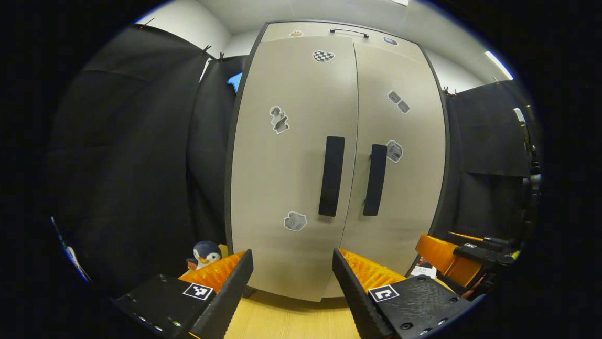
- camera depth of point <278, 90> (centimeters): 28.4
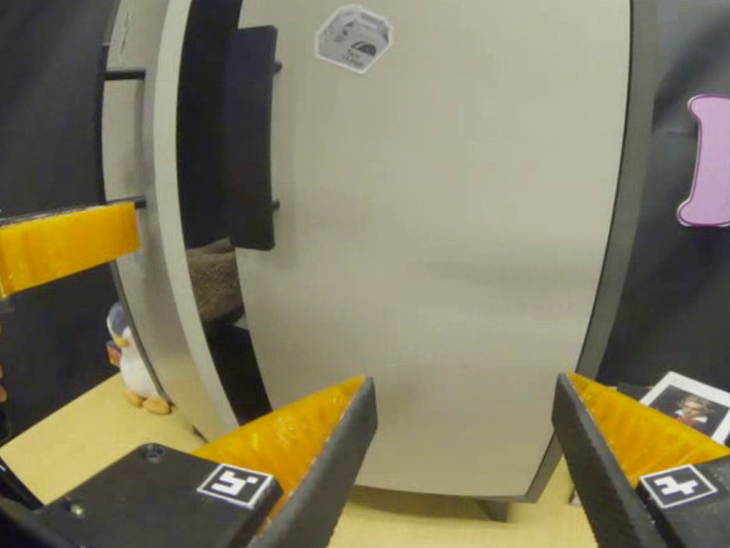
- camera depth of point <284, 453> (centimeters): 10.9
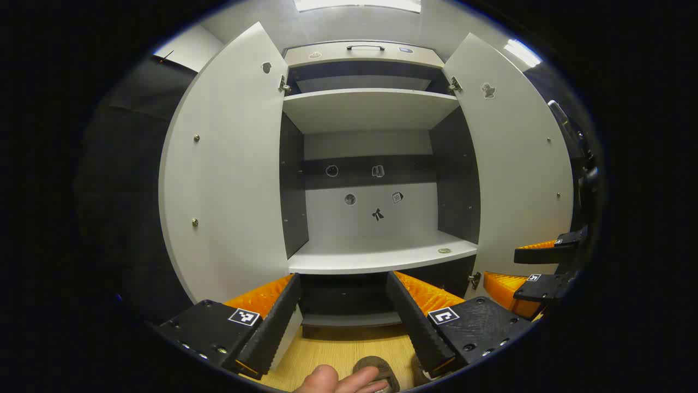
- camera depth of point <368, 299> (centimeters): 44.1
